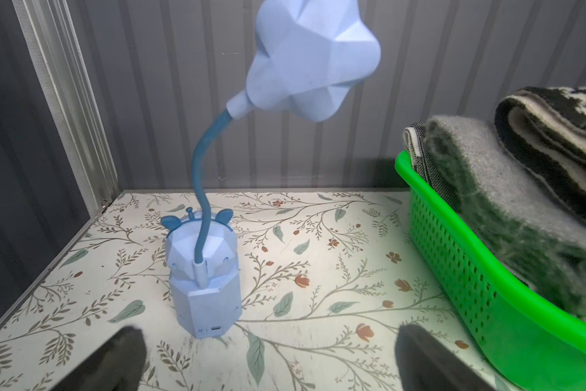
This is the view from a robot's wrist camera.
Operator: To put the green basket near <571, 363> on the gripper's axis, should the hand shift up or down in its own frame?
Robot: down
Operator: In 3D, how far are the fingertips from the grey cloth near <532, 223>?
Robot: 205 millimeters
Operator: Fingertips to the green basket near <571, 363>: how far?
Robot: 198 millimeters
